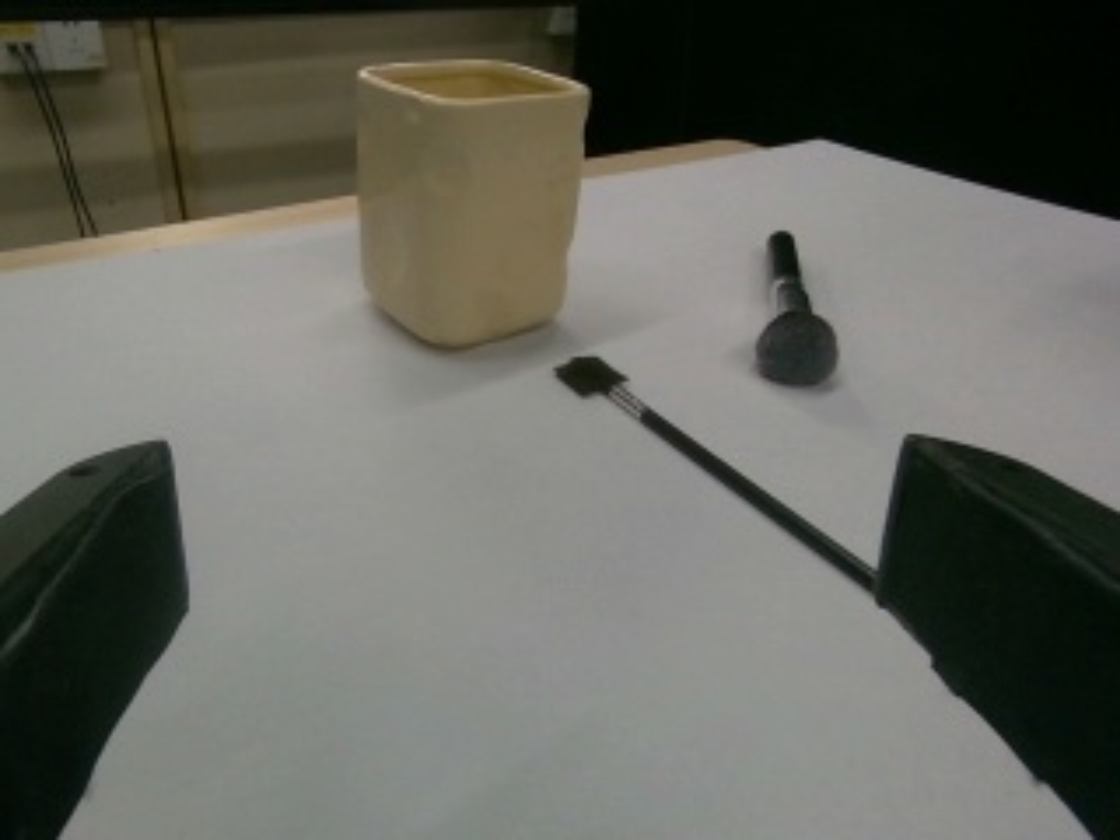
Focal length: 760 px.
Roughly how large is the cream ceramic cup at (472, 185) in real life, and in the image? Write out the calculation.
Actual size ≈ 13.6 cm
Edge pixels: (472, 61), (472, 344)
Size in the image = 344 − 61 = 283 px
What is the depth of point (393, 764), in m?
0.18
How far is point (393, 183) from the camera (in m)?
0.32
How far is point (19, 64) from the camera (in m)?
1.21
